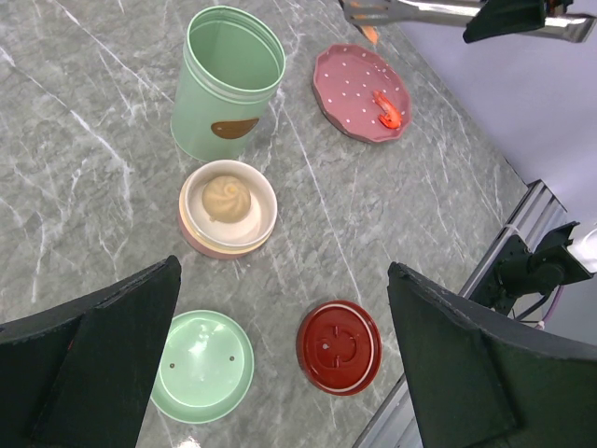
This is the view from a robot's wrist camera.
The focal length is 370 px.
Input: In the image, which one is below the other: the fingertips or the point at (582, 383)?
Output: the point at (582, 383)
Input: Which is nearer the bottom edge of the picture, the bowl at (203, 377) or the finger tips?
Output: the bowl at (203, 377)
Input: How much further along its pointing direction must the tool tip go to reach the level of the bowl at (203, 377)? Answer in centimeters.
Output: 4.3 cm
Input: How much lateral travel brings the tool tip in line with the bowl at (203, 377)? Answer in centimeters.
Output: 9.7 cm to the left
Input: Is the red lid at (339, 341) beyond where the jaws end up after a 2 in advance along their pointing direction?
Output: yes
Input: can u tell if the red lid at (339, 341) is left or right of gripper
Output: right
